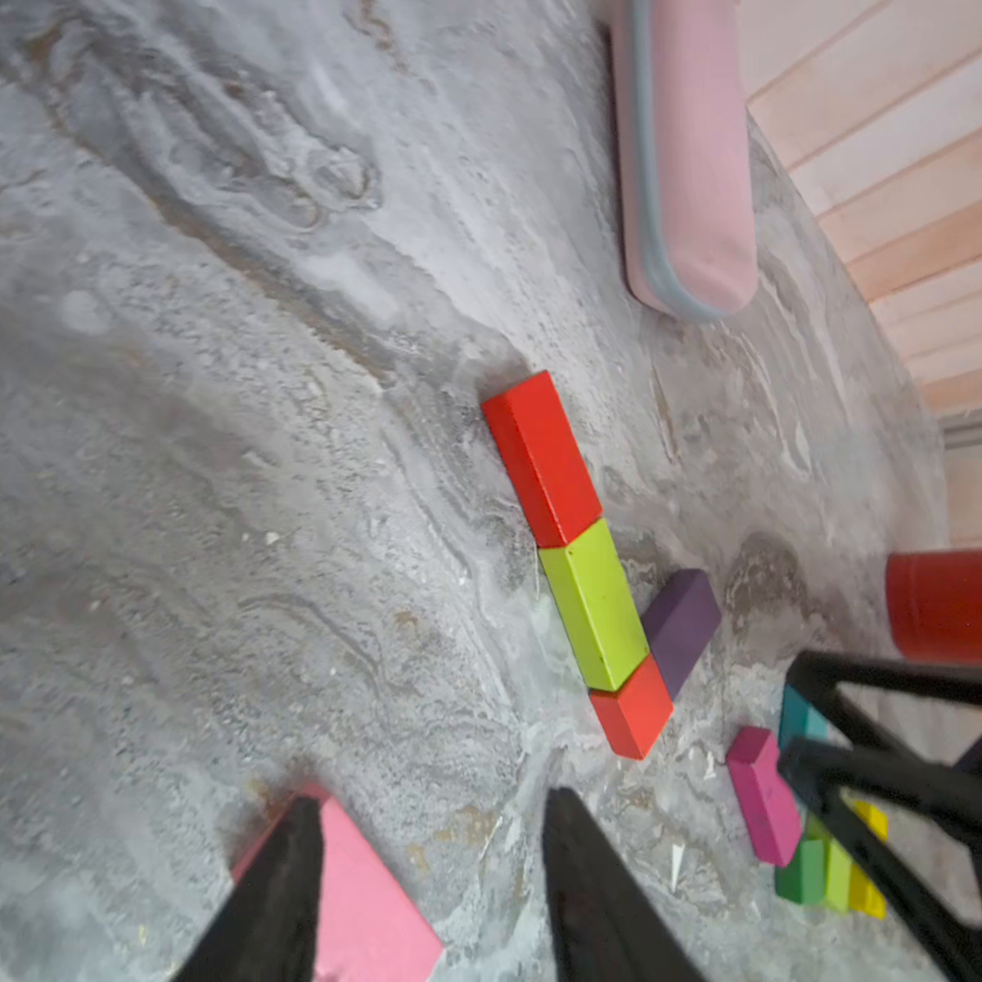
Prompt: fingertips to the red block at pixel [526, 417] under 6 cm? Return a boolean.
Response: False

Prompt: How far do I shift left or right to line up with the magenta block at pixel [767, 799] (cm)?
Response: About 17.1 cm to the right, I think.

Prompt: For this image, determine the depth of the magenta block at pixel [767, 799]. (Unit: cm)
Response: About 28.1 cm from the camera.

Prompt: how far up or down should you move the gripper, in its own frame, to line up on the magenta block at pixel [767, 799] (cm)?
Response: Move 16.6 cm down.

